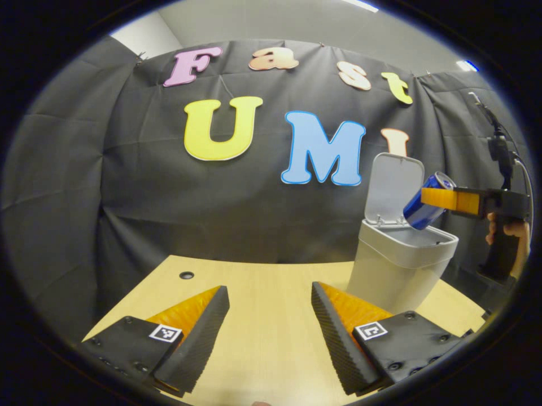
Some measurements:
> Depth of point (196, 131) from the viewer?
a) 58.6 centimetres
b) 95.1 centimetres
a
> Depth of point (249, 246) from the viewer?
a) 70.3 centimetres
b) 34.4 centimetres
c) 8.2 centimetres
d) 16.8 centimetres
a
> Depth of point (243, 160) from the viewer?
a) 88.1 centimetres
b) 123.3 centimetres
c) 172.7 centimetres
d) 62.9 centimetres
d
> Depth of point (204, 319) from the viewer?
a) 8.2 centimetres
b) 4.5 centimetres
a
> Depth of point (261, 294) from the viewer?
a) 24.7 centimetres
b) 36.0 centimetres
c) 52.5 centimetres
c
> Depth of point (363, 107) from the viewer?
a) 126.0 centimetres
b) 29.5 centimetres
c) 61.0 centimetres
c
